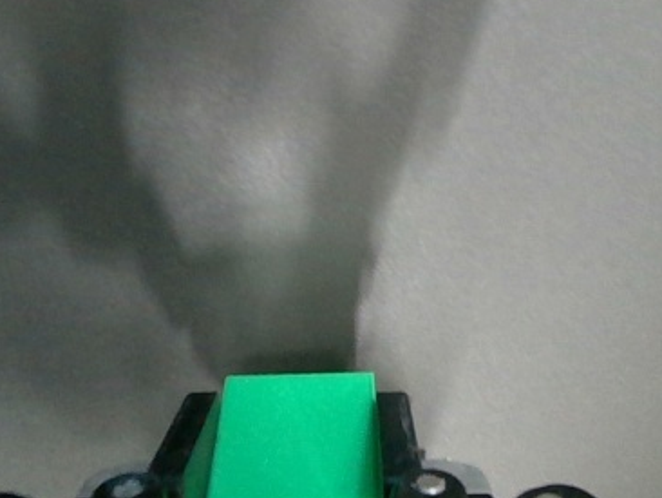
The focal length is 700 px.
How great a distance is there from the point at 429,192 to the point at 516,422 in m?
0.097

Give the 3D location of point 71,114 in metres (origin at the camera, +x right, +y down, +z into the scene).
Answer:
(-0.053, -0.027, 0.142)

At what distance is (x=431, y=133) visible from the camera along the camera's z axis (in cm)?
15.5

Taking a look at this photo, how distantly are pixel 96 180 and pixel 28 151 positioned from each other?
0.049 feet

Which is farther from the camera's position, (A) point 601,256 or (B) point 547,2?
(A) point 601,256

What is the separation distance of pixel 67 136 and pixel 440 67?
7.9 centimetres

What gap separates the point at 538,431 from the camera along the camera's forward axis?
22.9 cm

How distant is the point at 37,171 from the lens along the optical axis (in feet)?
0.491

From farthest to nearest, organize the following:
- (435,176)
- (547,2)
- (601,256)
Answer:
1. (601,256)
2. (435,176)
3. (547,2)

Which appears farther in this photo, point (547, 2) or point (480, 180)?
point (480, 180)

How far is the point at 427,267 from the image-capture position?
7.07 inches

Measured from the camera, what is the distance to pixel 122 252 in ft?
0.542

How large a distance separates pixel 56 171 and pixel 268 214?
0.154 ft

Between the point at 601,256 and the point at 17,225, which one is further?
the point at 601,256

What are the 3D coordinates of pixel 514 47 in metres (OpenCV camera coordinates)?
(0.039, -0.042, 0.144)

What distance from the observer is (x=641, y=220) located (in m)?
0.178

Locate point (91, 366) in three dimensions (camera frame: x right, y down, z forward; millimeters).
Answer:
(-63, 31, 187)

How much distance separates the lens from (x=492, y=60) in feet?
0.478

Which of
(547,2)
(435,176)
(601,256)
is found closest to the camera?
(547,2)

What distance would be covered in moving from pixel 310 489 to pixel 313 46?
87 mm

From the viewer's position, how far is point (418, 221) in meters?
0.170

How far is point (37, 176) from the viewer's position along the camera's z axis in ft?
0.493

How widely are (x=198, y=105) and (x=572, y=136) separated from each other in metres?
0.085
